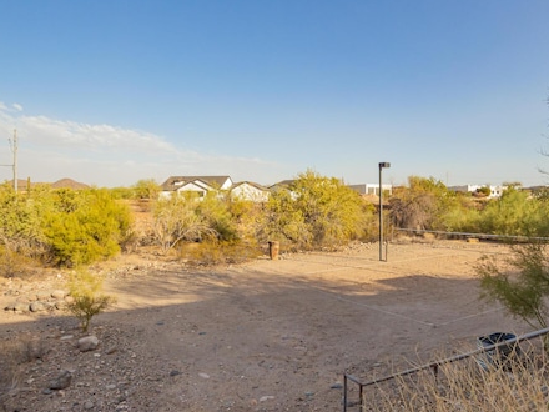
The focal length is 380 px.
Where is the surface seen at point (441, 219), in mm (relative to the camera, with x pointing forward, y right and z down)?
(20070, 9305, 734)

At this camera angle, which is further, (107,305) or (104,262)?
(104,262)

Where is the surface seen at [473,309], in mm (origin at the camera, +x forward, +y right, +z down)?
(7378, 4106, 2120)

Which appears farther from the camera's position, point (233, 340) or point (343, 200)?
point (343, 200)

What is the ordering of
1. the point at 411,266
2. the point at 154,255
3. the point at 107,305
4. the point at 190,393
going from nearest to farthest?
the point at 190,393, the point at 107,305, the point at 411,266, the point at 154,255

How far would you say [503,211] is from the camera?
16.8m

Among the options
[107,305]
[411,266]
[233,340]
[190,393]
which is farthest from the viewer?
[411,266]

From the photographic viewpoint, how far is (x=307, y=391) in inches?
181

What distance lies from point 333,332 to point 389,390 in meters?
2.12

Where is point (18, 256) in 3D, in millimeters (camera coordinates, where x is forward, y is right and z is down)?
(11866, -7303, 1449)

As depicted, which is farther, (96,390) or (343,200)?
(343,200)

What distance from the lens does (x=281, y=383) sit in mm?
4807

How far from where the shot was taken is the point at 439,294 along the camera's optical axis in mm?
8667

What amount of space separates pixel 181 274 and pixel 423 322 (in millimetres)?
7332

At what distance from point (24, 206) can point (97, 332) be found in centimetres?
787

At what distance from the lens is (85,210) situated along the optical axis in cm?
1300

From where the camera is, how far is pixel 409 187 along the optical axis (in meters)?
21.2

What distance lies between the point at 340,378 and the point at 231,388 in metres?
1.37

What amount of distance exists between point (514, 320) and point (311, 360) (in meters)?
3.62

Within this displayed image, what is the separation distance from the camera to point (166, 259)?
13900 mm

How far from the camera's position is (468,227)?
1851 centimetres

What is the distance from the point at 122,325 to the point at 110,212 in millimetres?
7110

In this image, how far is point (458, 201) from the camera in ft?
70.5
